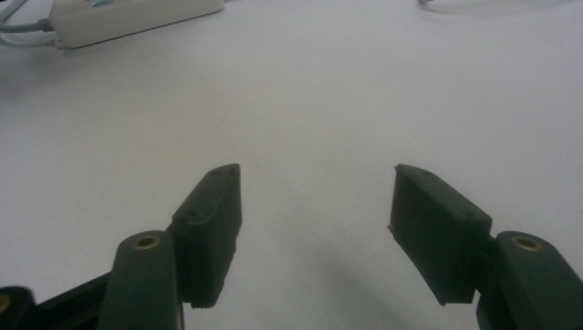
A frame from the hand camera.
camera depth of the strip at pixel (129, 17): 30 centimeters
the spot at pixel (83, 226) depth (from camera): 16 centimeters
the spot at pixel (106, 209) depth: 17 centimeters
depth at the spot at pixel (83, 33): 29 centimeters
